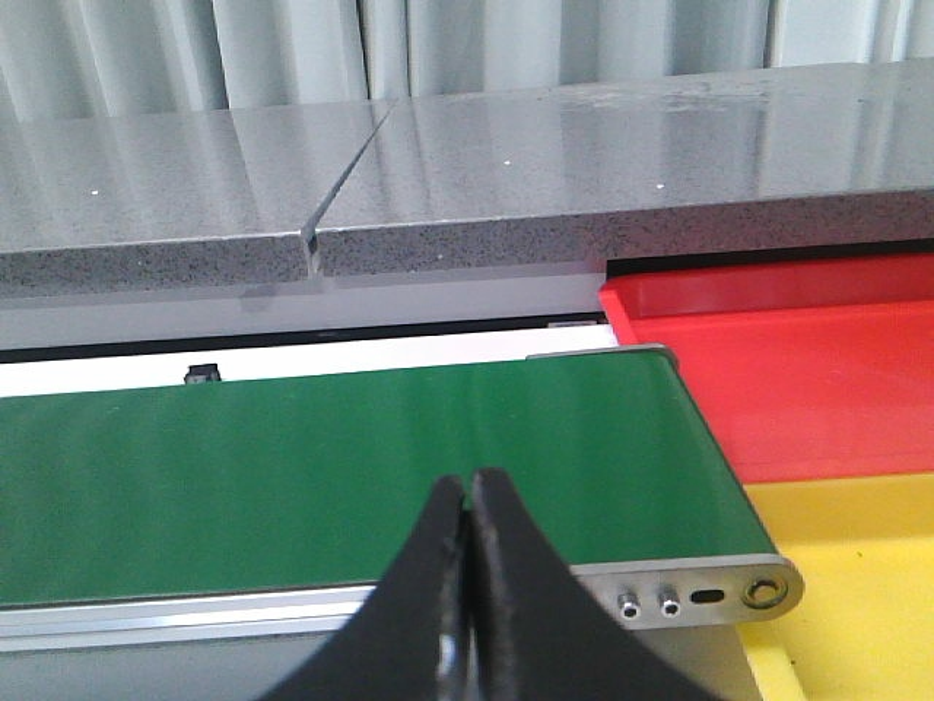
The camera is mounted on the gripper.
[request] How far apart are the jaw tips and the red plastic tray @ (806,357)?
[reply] 17.4 inches
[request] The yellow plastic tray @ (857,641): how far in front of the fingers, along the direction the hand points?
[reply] 5.2 inches
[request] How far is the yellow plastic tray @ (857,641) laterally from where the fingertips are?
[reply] right 6.1 inches
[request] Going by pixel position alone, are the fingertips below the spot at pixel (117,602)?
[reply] no
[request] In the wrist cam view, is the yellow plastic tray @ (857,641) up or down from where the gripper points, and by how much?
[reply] down 5.8 inches
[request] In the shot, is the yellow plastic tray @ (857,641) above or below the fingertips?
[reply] below
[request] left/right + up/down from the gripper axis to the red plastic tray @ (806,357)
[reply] right 9.0 inches, down 4.6 inches
